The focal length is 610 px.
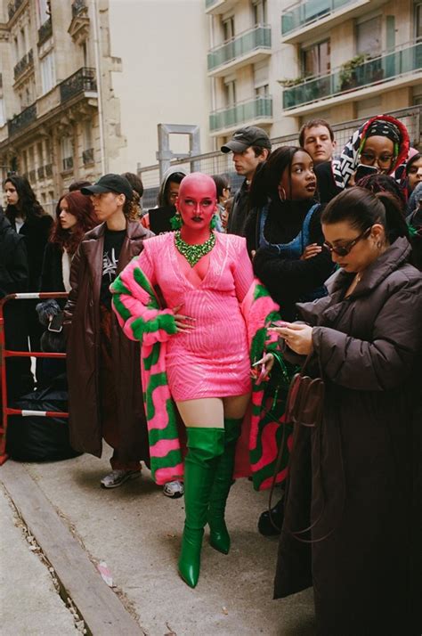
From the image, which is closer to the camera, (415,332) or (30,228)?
(415,332)

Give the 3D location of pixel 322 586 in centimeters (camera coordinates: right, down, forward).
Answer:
(39, 93, 211)

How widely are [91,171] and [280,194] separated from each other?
74.8 ft

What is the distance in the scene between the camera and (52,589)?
2826mm

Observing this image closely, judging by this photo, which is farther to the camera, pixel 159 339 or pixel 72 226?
pixel 72 226

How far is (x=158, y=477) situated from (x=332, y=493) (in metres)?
1.14

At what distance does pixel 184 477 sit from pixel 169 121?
22112 mm

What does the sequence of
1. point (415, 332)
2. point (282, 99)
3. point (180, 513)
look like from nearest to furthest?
point (415, 332) < point (180, 513) < point (282, 99)

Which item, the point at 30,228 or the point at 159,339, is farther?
the point at 30,228

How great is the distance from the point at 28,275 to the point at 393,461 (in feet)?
13.0

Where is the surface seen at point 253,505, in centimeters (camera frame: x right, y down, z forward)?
(25, 112, 362)

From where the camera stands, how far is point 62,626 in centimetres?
255

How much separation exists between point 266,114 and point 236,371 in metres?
21.5

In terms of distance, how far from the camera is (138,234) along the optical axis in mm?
3777

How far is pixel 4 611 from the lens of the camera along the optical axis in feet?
8.75

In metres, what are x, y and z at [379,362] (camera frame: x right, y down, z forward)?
(0.54, 0.14, 1.95)

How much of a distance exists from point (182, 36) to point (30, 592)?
23915 mm

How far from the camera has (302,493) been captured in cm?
228

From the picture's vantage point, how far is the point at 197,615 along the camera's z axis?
2578 millimetres

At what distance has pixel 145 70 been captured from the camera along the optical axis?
22.5m

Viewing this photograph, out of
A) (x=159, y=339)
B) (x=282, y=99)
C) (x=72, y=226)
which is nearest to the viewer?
(x=159, y=339)

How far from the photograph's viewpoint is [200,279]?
2.86 meters

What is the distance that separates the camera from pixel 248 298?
9.51 feet
